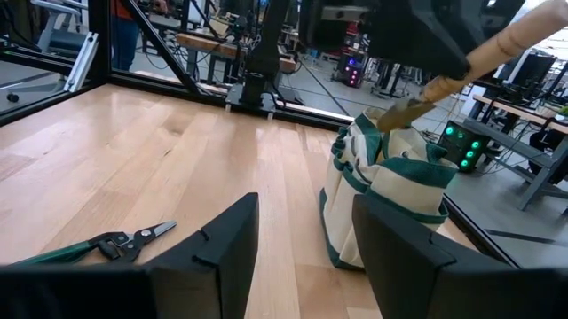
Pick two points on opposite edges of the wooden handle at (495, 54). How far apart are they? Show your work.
Physical size ≈ 1.7 cm
Edges: (487, 41), (501, 64)
Size in the image = √((501 - 487)² + (64 - 41)²) = 27 px
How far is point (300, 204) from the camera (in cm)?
41.4
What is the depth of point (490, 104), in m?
2.509
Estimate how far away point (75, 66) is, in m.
0.591
